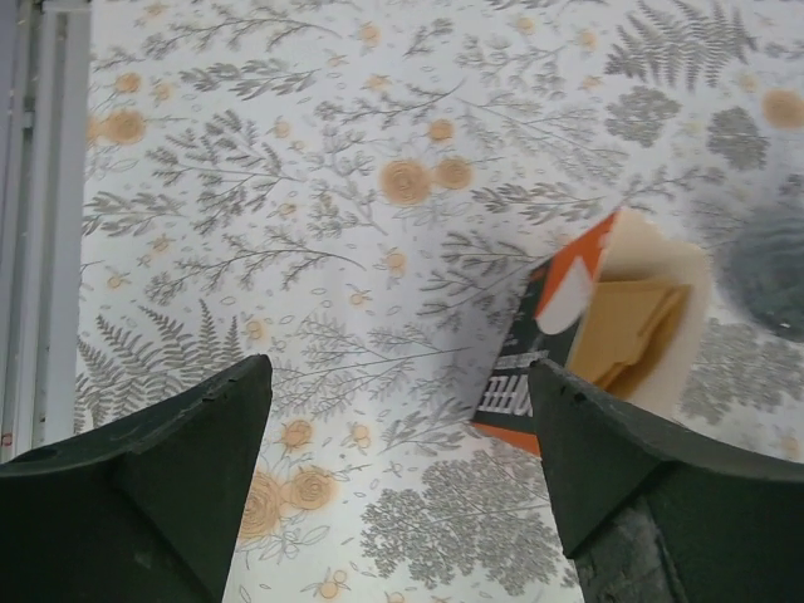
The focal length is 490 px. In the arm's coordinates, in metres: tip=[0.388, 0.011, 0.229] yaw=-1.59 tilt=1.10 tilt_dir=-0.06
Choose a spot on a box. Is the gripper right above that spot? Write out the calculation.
Box: pixel (623, 250)
Going straight down, the gripper lands at: (371, 400)
Gap right in the picture ≈ 0.143 m
Gap up in the picture ≈ 0.085 m
Picture right, in the arm's axes = (cos(yaw), sin(yaw)) = (cos(-1.59), sin(-1.59)) = (-0.019, -1.000)
Picture up, in the arm's axes = (-sin(yaw), cos(yaw)) = (1.000, -0.019)
Move = gap right * picture right + gap up * picture up = 0.143 * (-0.019, -1.000) + 0.085 * (1.000, -0.019) = (0.082, -0.145) m
Target = tip + move = (0.388, 0.011) + (0.082, -0.145) = (0.470, -0.134) m
Length of the move = sqrt(0.082^2 + (-0.145)^2) = 0.167 m
Lined up (within 0.02 m)? 0.167 >= 0.02, so no
